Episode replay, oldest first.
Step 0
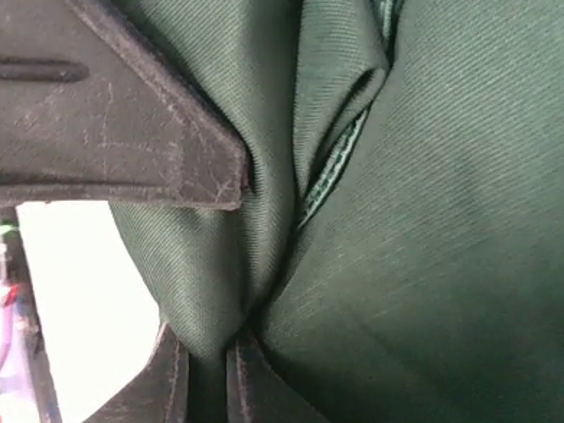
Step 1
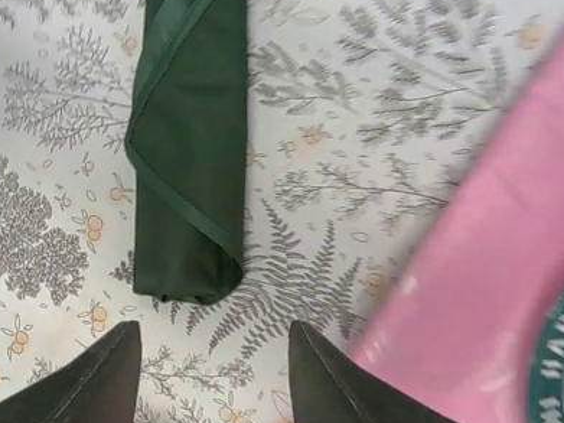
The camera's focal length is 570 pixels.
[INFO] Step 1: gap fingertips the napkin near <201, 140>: 19.5 centimetres
